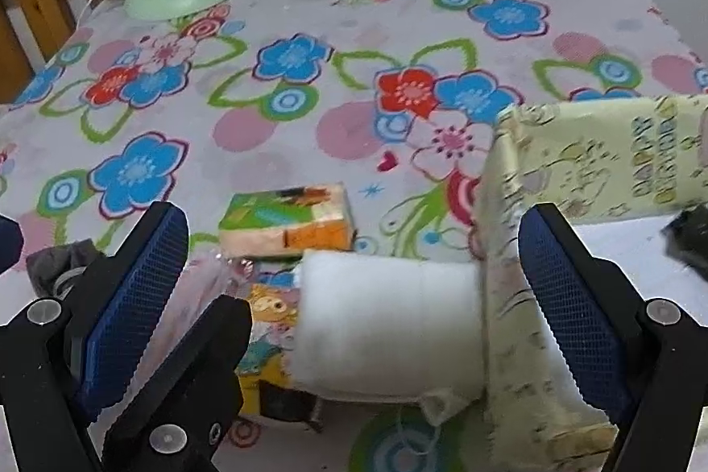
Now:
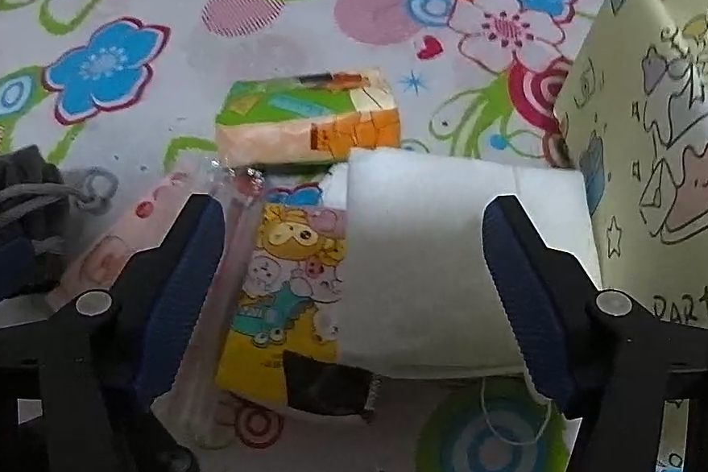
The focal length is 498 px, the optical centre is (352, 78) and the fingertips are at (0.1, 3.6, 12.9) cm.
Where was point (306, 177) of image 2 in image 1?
[287, 264]
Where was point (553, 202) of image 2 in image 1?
[449, 288]
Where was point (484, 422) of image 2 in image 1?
[399, 437]
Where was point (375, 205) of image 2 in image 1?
[317, 289]
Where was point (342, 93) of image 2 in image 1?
[306, 207]
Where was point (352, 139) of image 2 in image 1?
[313, 240]
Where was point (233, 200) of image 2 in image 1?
[231, 279]
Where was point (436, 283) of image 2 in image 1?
[358, 340]
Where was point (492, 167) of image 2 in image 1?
[405, 263]
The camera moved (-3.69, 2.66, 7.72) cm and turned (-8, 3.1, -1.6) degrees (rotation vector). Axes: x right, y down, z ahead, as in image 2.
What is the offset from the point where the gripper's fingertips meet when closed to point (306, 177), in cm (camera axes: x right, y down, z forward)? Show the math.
Same point in image 1: (287, 264)
Lens distortion: too large to triangulate
Depth ~ 20.0 cm
Right of the camera = (x - centre x) * depth / focal length = (306 - 352) * 20.0 / 498 = -1.8 cm
Down from the camera = (y - centre y) * depth / focal length = (177 - 78) * 20.0 / 498 = 4.0 cm
From the fingertips = (right, down, depth) - fingertips = (-1.8, 4.0, 20.0) - (0.1, 3.6, 12.9) = (-1.9, 0.4, 7.1) cm
Would closing now pinch that exact spot? no
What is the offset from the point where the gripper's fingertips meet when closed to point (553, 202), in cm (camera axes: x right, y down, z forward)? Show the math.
Same point in image 1: (449, 288)
Lens distortion: large, but it has little effect on this depth
Corrected for the turn = (449, 288) rotated by (8, -3.1, 1.6) degrees = (413, 211)
Parallax in x = 413 - 553 = -140 px
Pixels from centre = 413 - 352 = 61 px
Depth = (focal length * move right - pixels from centre * move ahead) / parallax = (498 * (-3.69) - 61 * 7.72) / (-140) = (-1837.62 - 470.92) / (-140) = -2308.54 / (-140) = 16.5 cm
Right of the camera ~ 7.3 cm
Down from the camera ~ 4.5 cm
From the fingertips = (right, down, depth) - fingertips = (7.3, 4.5, 16.5) - (0.1, 3.6, 12.9) = (7.2, 0.9, 3.6) cm
Would closing now pinch that exact spot? no
